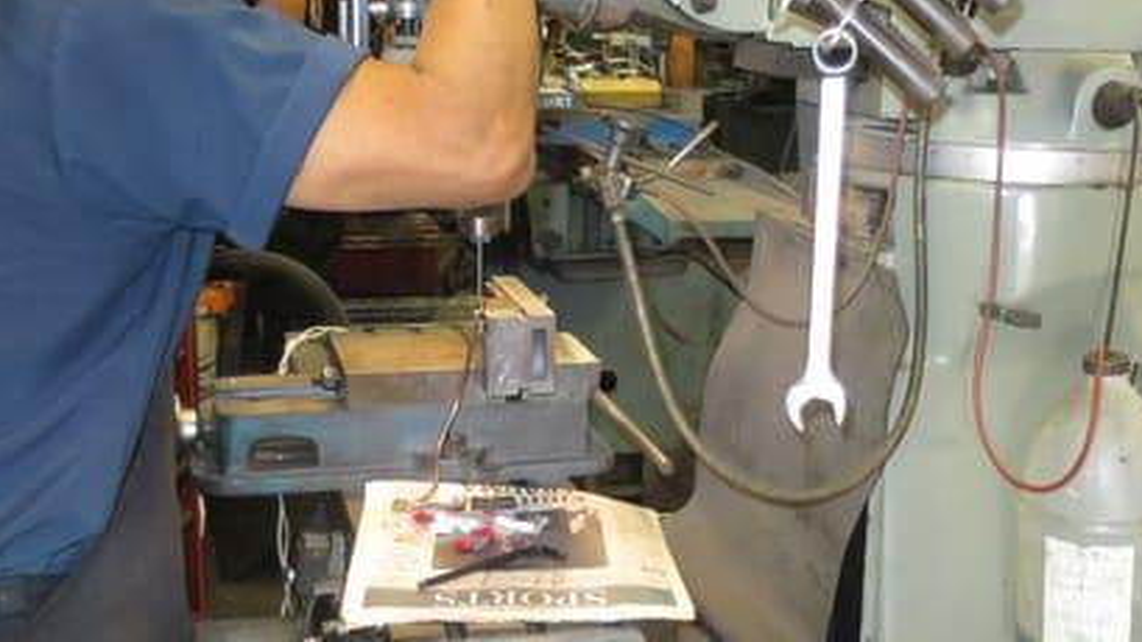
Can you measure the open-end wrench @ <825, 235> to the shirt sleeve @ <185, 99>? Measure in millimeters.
A string stretched from the open-end wrench @ <825, 235> to the shirt sleeve @ <185, 99> would measure 566 millimeters.

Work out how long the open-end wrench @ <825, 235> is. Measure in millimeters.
Tip to tip, the open-end wrench @ <825, 235> measures about 345 millimeters.

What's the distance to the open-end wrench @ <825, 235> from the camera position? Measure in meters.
Along the camera's viewing axis, the open-end wrench @ <825, 235> is 1.621 meters out.

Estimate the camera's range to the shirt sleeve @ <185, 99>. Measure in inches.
The depth of the shirt sleeve @ <185, 99> is 57.0 inches.

